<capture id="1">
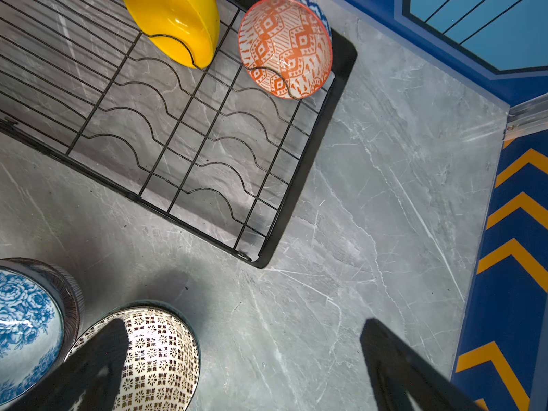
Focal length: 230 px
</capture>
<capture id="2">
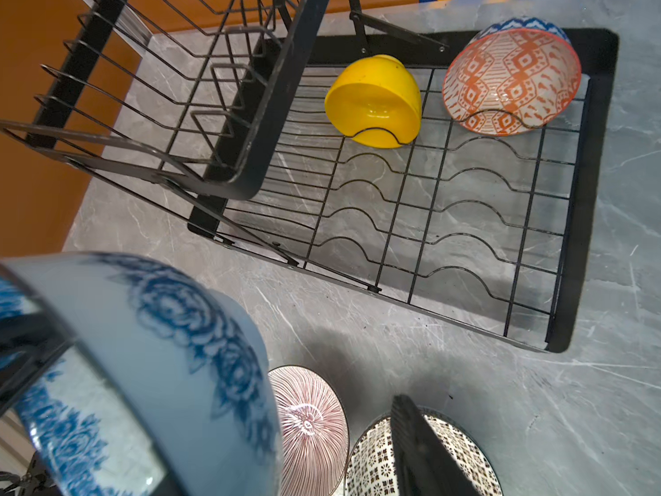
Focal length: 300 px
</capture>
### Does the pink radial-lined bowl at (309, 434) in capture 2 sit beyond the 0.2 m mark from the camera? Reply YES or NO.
YES

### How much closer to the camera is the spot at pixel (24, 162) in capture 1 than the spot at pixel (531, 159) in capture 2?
0.094 m

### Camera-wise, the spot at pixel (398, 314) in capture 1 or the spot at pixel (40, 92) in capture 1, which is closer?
the spot at pixel (40, 92) in capture 1

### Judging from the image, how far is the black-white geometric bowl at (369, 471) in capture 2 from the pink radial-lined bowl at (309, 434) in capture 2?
roughly 0.090 m

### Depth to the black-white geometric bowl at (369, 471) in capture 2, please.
roughly 0.262 m

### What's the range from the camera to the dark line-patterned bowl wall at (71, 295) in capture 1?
roughly 0.208 m

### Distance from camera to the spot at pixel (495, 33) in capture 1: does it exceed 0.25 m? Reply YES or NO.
YES

